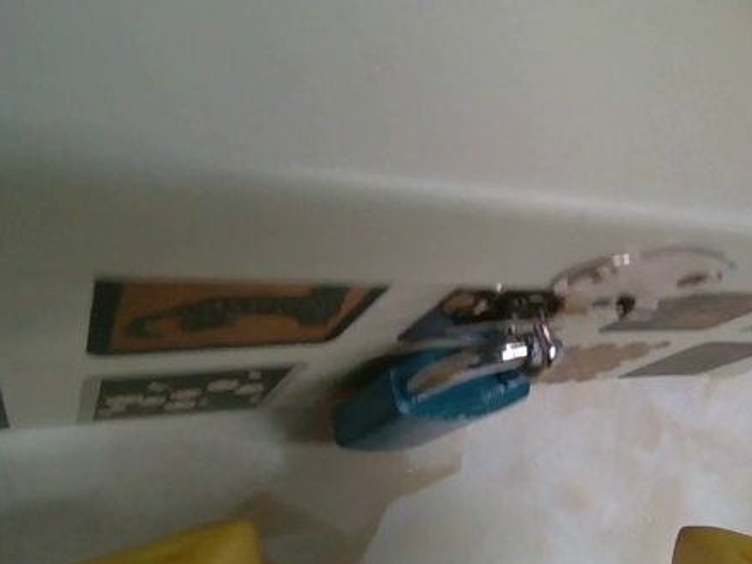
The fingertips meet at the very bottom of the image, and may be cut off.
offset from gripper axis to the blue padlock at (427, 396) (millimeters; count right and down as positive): (-6, -19)
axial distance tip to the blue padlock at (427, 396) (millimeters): 12
